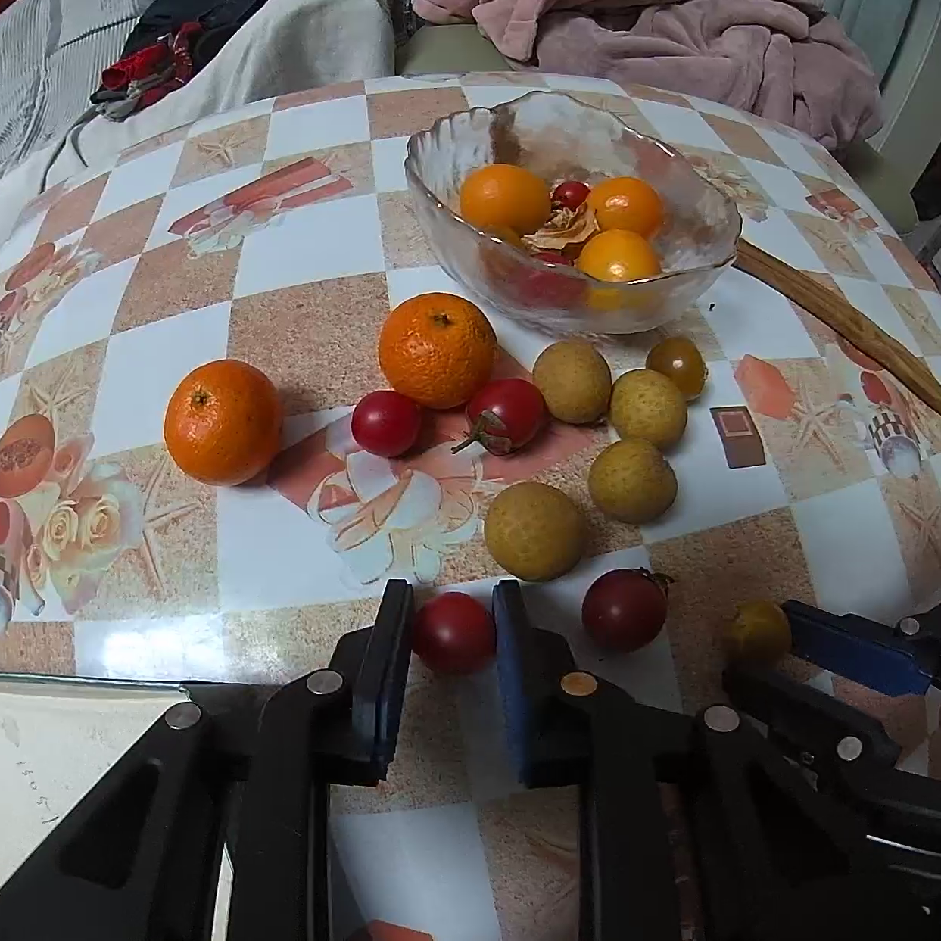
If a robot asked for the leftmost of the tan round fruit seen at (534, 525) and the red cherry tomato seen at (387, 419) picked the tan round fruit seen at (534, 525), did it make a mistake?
yes
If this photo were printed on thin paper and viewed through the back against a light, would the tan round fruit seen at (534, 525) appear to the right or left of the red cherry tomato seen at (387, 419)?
left
